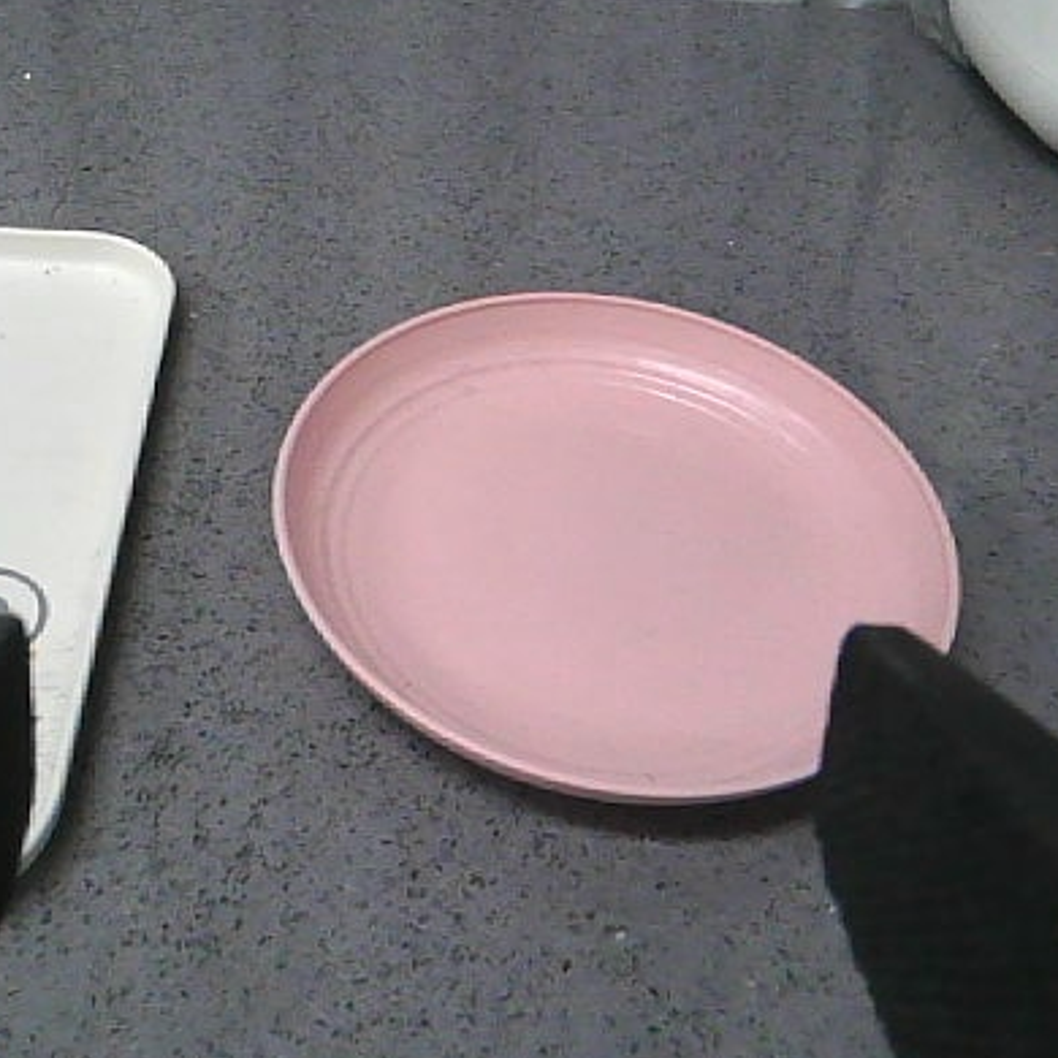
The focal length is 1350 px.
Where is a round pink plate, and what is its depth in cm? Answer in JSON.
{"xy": [590, 527], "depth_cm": 41.1}
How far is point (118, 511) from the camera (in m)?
0.392
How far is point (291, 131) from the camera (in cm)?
59.5
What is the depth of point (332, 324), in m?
0.490
